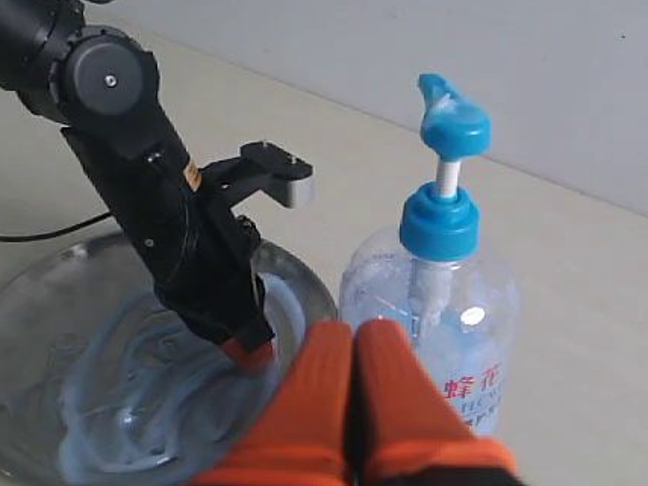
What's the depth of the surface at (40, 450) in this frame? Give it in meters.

roughly 0.489m

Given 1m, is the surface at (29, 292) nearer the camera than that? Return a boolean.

true

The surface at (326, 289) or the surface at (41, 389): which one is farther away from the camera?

the surface at (326, 289)

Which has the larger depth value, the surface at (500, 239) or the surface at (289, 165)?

the surface at (500, 239)

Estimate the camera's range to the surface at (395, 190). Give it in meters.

roughly 0.743m

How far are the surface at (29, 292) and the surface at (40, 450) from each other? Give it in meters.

roughly 0.147m

